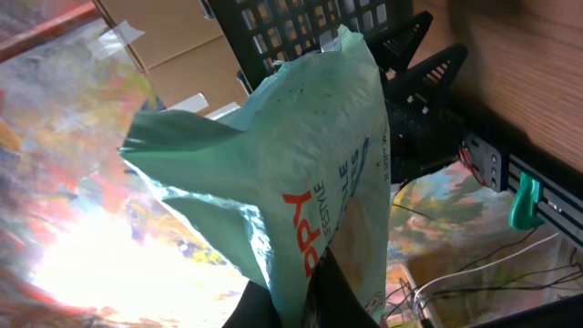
Which is closer to where the photo was taken from, the surface at <35, 86> or the surface at <78, 170>? Reply in plain English.
=> Should be the surface at <35, 86>.
Assess if the surface at <25, 203> is at a larger distance from the camera than the surface at <150, 278>.
=> no
Please give distance of the surface at <166, 16> from the surface at <193, 103>. No need to be exact. Reply in plain English.
=> Best guess: 25 centimetres.
Tell me the distance from the viewpoint to the surface at <193, 103>. No need to be exact. Reply in plain English.
=> 93 centimetres, roughly.
